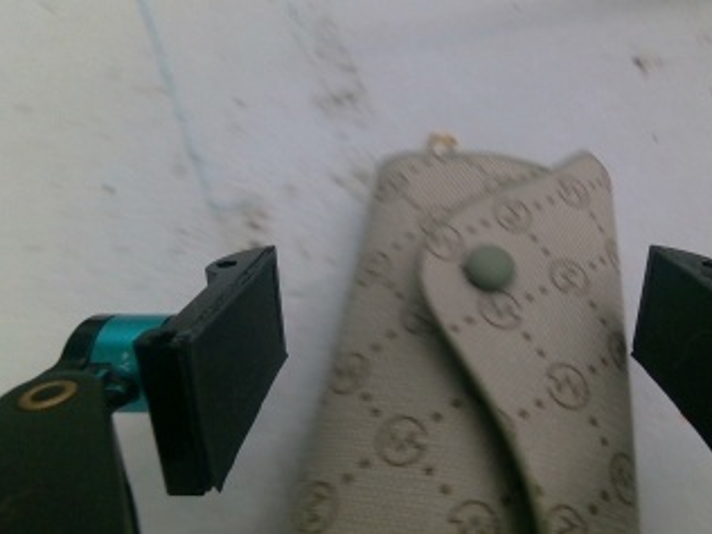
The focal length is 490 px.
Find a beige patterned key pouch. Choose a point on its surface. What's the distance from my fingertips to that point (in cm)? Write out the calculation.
Where the fingertips would meet: at (458, 303), depth ≈ 11.4 cm
Beige patterned key pouch: at (492, 372), depth ≈ 9.2 cm
Forward = object depth - fingertip depth = 9.2 - 11.4 = -2.2 cm
Right of the fingertips ≈ 0.5 cm
Down from the fingertips ≈ 1.2 cm
Straight-line distance = √(forward² + right² + down²) = √((-2.2)² + 0.5² + 1.2²) = 2.6 cm
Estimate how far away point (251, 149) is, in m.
0.156
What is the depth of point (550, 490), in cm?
8.5
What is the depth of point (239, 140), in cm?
15.8
